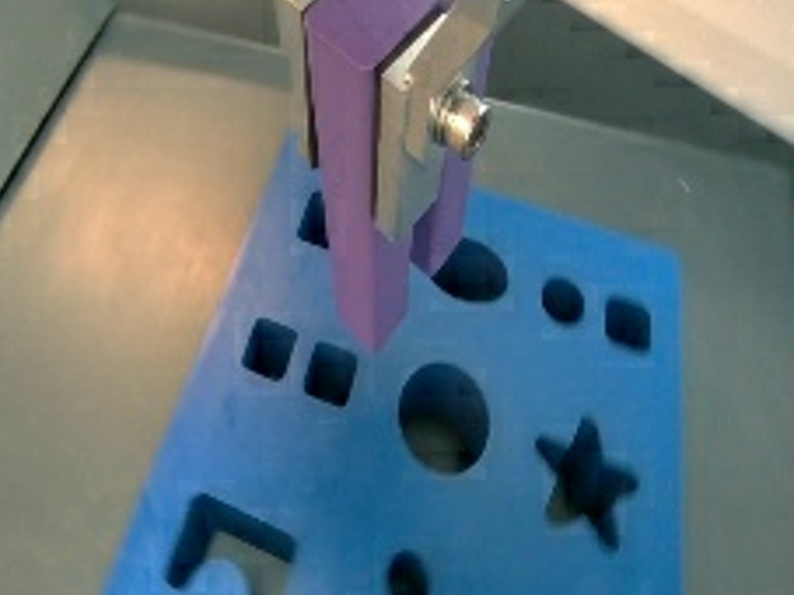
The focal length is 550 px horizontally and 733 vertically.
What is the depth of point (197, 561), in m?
0.267
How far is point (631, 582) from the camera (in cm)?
22.9
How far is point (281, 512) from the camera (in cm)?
24.3
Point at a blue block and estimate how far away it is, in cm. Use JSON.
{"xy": [501, 484], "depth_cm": 24.6}
